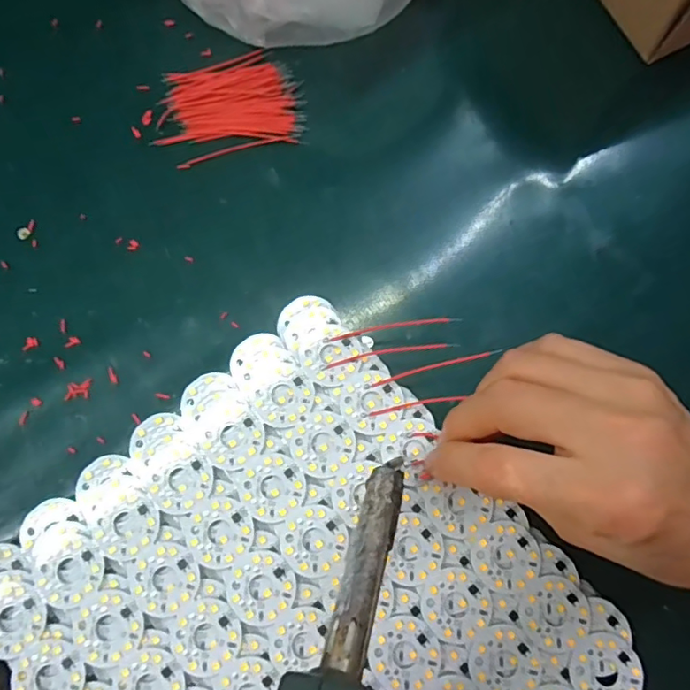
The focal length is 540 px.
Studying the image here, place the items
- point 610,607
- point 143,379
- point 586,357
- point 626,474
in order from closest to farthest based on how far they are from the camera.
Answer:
point 626,474, point 586,357, point 610,607, point 143,379

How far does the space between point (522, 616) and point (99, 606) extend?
18.9cm

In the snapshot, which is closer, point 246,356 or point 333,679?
point 333,679

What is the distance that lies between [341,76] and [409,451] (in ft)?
0.741

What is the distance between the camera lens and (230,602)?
0.243 meters

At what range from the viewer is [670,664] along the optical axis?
9.74 inches

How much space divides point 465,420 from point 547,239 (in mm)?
127

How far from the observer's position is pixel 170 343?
28.5cm

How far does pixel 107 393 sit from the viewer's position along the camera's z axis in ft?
0.913

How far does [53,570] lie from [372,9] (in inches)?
12.41

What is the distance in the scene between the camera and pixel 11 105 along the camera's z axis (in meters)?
0.315

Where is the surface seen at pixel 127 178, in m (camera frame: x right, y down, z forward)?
(-0.122, -0.094, 0.307)

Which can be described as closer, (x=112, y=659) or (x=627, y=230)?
(x=112, y=659)

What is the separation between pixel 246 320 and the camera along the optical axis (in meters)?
0.286

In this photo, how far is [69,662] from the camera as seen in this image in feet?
0.780

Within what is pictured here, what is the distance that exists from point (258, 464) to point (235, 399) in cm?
3.4

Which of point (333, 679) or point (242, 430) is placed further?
point (242, 430)

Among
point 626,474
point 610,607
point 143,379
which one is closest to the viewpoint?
point 626,474

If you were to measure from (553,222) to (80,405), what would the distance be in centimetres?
26.7

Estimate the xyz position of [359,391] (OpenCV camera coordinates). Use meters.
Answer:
(0.007, 0.023, 0.267)

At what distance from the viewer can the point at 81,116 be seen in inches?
12.36

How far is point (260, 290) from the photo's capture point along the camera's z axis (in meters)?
0.290

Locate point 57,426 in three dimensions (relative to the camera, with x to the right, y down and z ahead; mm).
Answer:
(-145, 41, 274)
